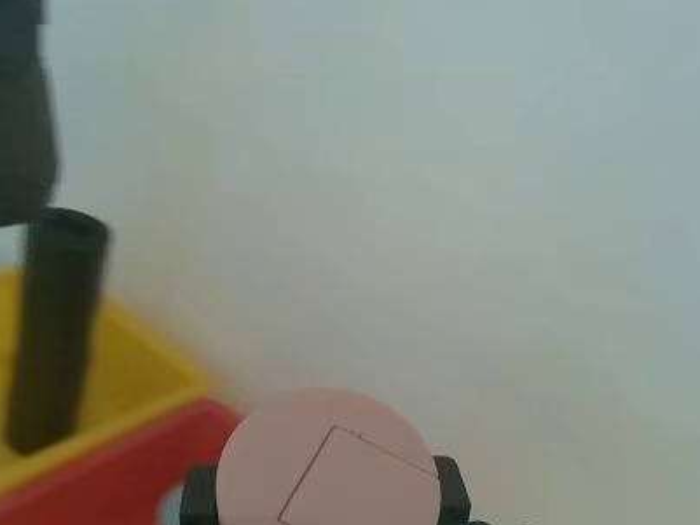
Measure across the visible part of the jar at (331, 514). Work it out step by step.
True span ≈ 4.8 cm
Opposite edges: (218, 508), (434, 521)
Span in pixels = √((434 - 218)² + (521 - 508)²) = 216 px
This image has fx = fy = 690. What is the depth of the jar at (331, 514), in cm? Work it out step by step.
Depth = focal length · true span / span in pixels = 690 · 4.8 / 216 = 15.3 cm
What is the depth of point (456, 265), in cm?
35.7
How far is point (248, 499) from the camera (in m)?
0.153
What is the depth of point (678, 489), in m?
0.313
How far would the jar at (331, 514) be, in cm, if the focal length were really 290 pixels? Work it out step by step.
Depth = focal length · true span / span in pixels = 290 · 4.8 / 216 = 6.4 cm
